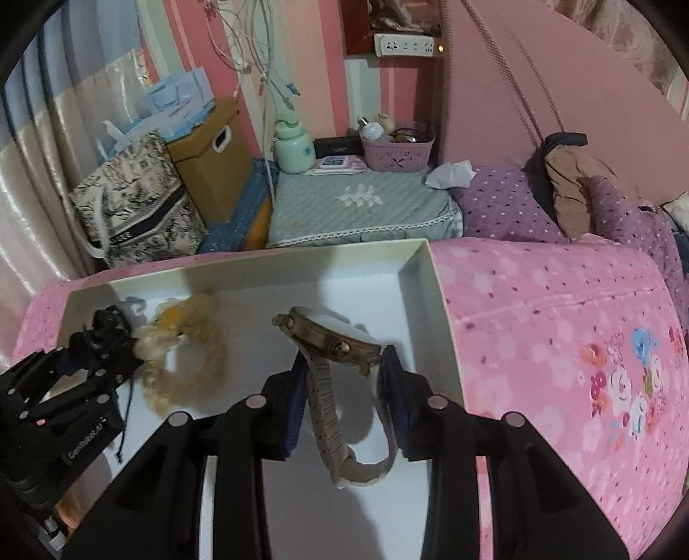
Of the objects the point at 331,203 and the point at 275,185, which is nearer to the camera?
the point at 331,203

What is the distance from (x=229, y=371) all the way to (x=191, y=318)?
0.040 metres

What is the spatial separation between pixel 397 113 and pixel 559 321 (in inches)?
27.99

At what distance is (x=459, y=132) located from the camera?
52.1 cm

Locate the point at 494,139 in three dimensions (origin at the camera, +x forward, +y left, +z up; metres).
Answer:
(0.525, -0.379, 0.364)

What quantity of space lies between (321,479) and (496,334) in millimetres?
131

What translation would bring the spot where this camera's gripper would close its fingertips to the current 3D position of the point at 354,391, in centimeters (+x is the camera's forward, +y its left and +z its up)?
(0.7, -0.4, -2.3)

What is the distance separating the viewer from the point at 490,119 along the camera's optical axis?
1.580 ft

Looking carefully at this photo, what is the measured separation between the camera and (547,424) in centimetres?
10.6

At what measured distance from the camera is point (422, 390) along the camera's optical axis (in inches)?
3.18

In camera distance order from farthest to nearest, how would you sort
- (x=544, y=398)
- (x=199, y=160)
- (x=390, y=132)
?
(x=390, y=132) → (x=199, y=160) → (x=544, y=398)

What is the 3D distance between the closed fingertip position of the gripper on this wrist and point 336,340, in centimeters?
3.5

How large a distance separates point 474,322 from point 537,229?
1.607ft

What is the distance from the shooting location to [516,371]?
0.417 ft

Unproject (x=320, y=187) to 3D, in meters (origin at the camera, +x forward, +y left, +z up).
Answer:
(0.660, 0.064, 0.248)

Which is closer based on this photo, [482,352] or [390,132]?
[482,352]

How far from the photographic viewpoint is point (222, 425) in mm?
61

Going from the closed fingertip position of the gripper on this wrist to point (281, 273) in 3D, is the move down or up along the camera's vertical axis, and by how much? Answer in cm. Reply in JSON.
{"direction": "up", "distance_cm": 4.2}

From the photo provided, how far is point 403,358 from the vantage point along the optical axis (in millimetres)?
143

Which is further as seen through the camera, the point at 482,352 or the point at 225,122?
the point at 225,122

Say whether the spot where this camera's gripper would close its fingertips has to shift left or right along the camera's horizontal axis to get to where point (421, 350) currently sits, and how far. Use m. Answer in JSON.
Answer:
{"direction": "right", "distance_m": 0.041}

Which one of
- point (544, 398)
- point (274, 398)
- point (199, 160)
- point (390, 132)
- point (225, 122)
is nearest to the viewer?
point (274, 398)

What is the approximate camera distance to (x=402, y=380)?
0.281 feet

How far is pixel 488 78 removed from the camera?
0.401 meters

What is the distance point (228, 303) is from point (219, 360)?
41 mm

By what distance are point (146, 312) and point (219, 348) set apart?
0.086 meters

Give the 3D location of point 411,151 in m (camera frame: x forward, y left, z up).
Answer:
(0.606, -0.170, 0.336)
